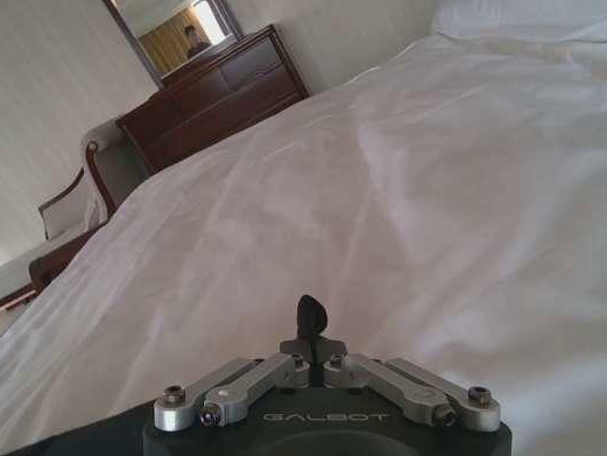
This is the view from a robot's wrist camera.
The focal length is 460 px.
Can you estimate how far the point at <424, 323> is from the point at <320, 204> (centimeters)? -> 26.6 cm
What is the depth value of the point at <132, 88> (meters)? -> It's 3.249 m away.
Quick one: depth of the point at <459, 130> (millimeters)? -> It's 498 mm away.
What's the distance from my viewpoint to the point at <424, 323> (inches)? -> I'd estimate 11.8 in.
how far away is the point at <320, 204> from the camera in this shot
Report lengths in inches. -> The depth is 21.4 in.
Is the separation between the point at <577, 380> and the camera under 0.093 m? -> nope
